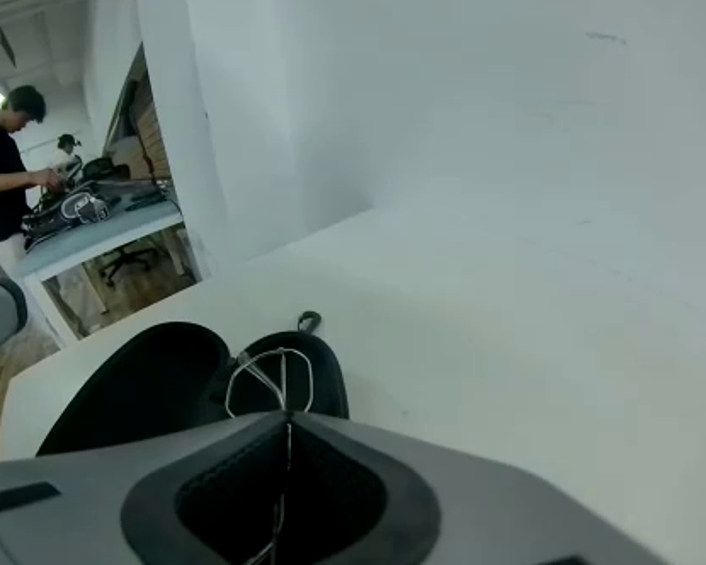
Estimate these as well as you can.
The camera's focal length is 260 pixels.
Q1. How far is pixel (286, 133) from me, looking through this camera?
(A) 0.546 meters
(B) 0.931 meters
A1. (A) 0.546 meters

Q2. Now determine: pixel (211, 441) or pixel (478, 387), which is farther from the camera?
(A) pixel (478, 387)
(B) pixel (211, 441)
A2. (A) pixel (478, 387)

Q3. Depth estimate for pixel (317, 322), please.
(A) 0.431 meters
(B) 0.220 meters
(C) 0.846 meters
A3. (B) 0.220 meters

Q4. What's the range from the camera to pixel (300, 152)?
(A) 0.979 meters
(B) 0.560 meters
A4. (B) 0.560 meters

